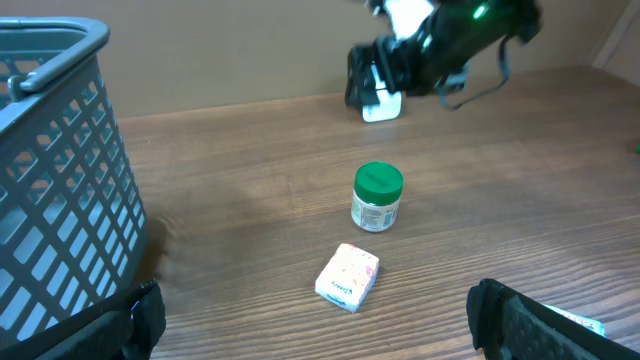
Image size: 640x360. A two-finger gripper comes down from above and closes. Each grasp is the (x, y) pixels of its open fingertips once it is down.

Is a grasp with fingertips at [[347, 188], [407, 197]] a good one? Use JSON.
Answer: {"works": true}

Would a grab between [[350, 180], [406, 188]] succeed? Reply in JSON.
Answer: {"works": true}

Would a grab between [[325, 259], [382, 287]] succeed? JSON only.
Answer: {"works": true}

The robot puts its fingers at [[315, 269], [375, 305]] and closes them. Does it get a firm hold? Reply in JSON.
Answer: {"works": true}

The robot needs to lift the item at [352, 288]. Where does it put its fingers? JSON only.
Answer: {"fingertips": [[322, 266], [376, 295]]}

